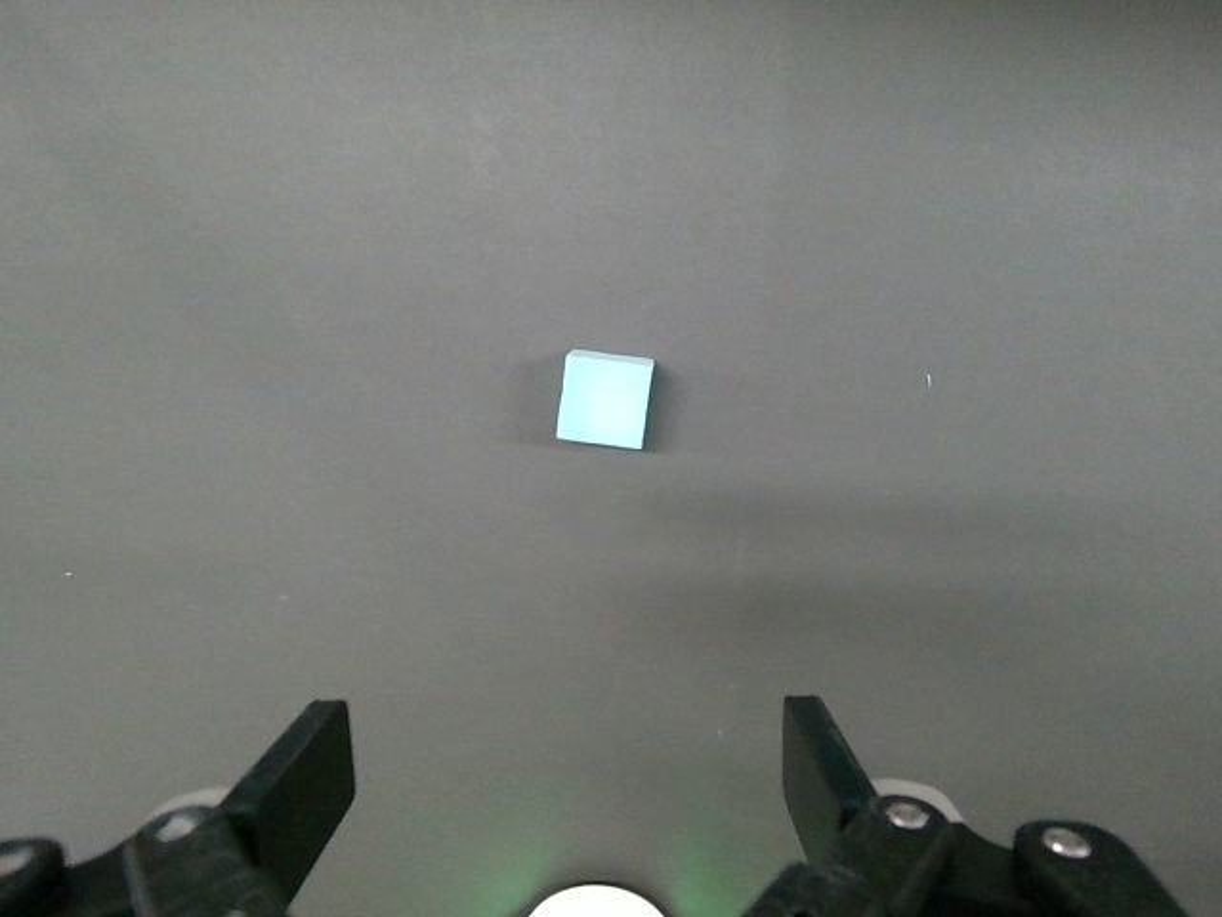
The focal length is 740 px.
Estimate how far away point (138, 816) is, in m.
0.69
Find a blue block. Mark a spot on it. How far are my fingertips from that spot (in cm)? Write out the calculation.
Where the fingertips would meet: at (570, 746), depth ≈ 16.4 cm
Blue block: at (604, 400), depth ≈ 50.8 cm
Forward = object depth - fingertip depth = 50.8 - 16.4 = 34.4 cm
Right of the fingertips ≈ 0.2 cm
Down from the fingertips ≈ -10.8 cm
Distance = sqrt(forward^2 + right^2 + down^2) = sqrt(34.4^2 + 0.2^2 + (-10.8)^2) = 36.1 cm
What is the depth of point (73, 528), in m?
0.62
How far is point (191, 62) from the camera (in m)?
0.53
